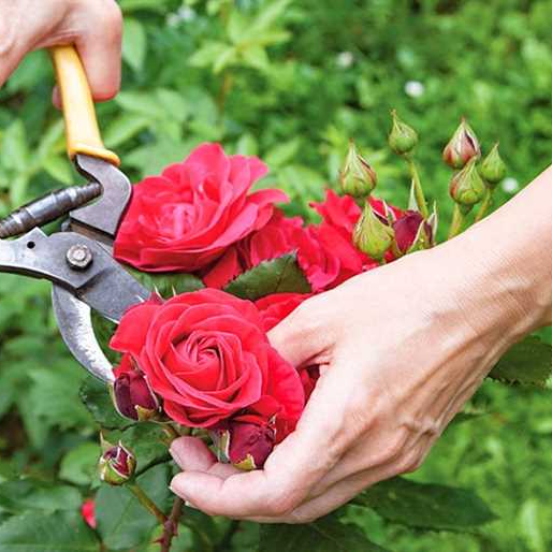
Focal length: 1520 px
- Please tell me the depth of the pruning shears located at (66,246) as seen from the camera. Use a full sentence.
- The pruning shears located at (66,246) is at a depth of 71.1 cm.
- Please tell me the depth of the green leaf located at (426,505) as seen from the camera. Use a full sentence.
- The green leaf located at (426,505) is at a depth of 76.1 cm.
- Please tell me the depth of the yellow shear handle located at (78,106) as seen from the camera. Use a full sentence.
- The yellow shear handle located at (78,106) is at a depth of 75.8 cm.
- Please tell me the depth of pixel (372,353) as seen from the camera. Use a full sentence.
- Pixel (372,353) is at a depth of 60.9 cm.
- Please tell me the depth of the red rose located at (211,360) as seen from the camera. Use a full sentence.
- The red rose located at (211,360) is at a depth of 59.8 cm.
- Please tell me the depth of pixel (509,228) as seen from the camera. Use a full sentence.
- Pixel (509,228) is at a depth of 61.6 cm.
